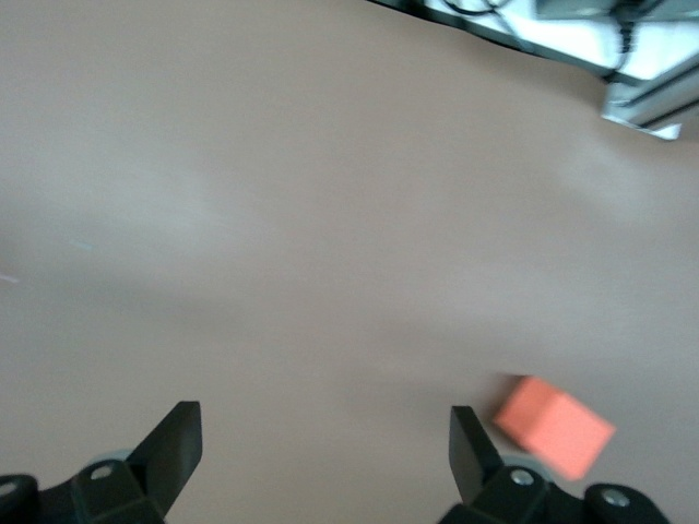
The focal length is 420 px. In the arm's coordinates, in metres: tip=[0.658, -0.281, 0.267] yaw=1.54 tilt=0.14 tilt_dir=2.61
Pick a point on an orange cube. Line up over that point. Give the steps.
Orange cube: at (553, 427)
Where the gripper would land: (326, 336)
Gap right in the image ≈ 0.207 m
Gap up in the image ≈ -0.083 m
Image right, in the arm's axes = (cos(yaw), sin(yaw)) = (cos(1.54), sin(1.54)) = (0.031, 1.000)
Image up, in the arm's axes = (-sin(yaw), cos(yaw)) = (-1.000, 0.031)
Move = gap right × image right + gap up × image up = 0.207 × (0.031, 1.000) + (-0.083) × (-1.000, 0.031) = (0.089, 0.204) m
Target = tip + move = (0.658, -0.281) + (0.089, 0.204) = (0.747, -0.077) m
Length of the move = √(0.089² + 0.204²) = 0.223 m
Already lined up (within 0.02 m)? 0.223 ≥ 0.02, so no
